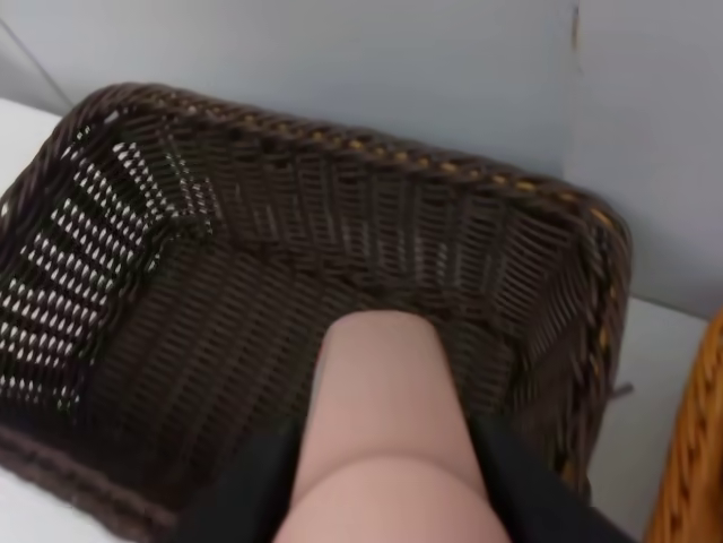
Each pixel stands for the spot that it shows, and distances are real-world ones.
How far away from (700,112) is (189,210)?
31.7cm

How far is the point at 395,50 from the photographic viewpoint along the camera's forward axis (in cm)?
34.7

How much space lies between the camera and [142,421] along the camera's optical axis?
41.5cm

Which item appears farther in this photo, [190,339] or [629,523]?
[190,339]

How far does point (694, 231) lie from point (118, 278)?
1.138ft

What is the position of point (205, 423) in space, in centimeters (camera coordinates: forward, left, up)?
(40.8, 9.3, -8.7)

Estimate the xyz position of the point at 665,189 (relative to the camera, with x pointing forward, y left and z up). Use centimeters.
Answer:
(33.6, -14.9, 4.3)

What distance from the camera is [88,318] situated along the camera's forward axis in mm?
440

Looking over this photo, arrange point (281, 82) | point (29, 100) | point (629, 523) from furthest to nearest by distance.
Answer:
point (29, 100)
point (281, 82)
point (629, 523)

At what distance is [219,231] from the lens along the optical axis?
47.0 centimetres

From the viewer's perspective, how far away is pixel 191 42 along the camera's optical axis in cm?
42.3

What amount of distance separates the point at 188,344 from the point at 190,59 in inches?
7.17

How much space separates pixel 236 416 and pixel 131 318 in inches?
4.18

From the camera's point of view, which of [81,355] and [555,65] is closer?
[555,65]

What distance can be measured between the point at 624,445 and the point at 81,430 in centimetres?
31.1

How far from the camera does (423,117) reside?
38.0 cm

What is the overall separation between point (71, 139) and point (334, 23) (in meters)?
0.174

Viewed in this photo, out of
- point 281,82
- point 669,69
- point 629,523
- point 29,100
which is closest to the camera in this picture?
point 669,69

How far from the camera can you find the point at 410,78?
36.0cm

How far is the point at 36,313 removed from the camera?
40.9 cm

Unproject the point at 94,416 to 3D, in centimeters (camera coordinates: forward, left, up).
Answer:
(42.3, 16.5, -8.6)

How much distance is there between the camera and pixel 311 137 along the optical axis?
1.200 feet
